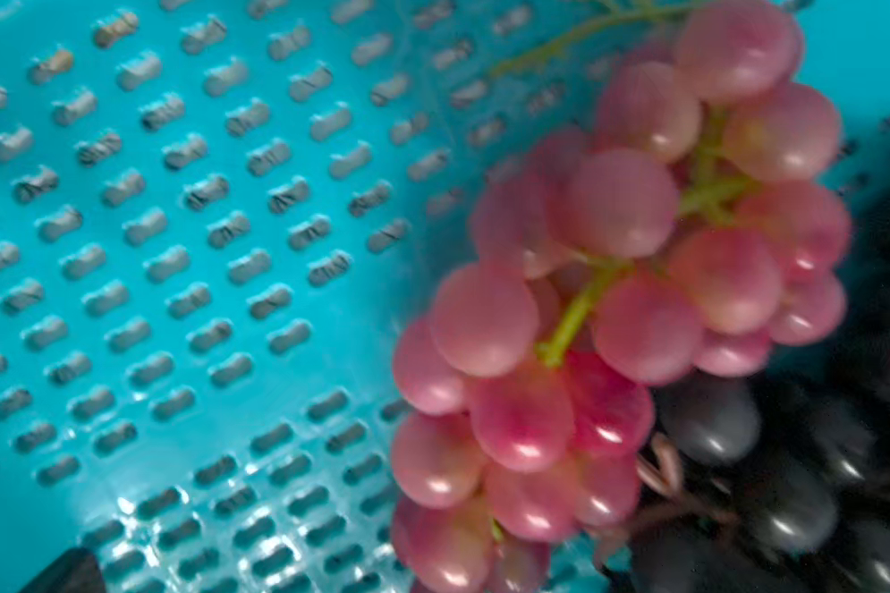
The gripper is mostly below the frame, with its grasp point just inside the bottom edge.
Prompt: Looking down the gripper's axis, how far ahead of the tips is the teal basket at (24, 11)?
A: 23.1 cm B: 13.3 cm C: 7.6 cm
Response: C

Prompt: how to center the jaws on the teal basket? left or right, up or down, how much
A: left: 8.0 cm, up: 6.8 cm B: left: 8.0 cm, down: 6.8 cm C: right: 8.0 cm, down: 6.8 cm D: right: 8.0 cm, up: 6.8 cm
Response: A

